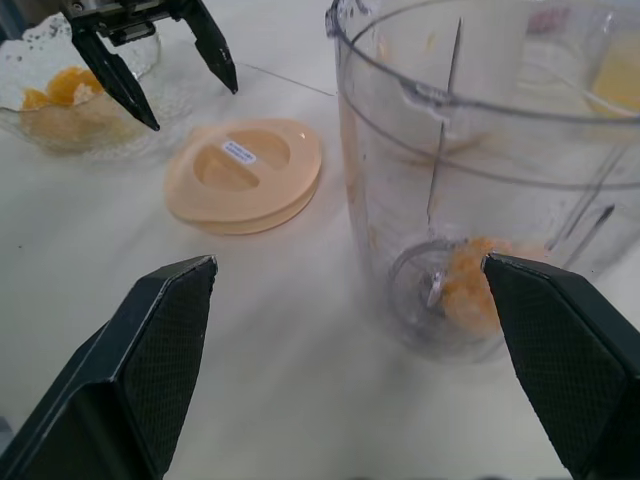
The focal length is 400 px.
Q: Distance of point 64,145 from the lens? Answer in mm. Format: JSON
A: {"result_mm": 382}
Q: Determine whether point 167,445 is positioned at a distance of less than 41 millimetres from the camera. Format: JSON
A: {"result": false}
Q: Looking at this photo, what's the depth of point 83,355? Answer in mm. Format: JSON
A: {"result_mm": 60}
